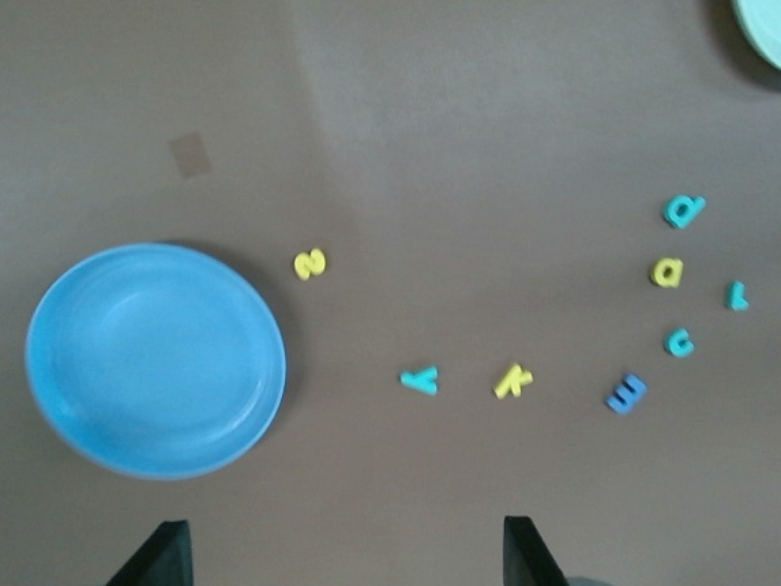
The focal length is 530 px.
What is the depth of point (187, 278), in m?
0.42
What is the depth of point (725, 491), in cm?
55.8
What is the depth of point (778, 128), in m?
0.45
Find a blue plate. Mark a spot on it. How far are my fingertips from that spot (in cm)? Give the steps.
Where the fingertips would meet: at (350, 528), depth ≈ 16.4 cm
Blue plate: at (156, 350), depth ≈ 43.6 cm
Forward = object depth − fingertip depth = 43.6 − 16.4 = 27.2 cm
Right of the fingertips ≈ -17.8 cm
Down from the fingertips ≈ -4.4 cm
Distance = √(forward² + right² + down²) = √(27.2² + (-17.8)² + (-4.4)²) = 32.8 cm
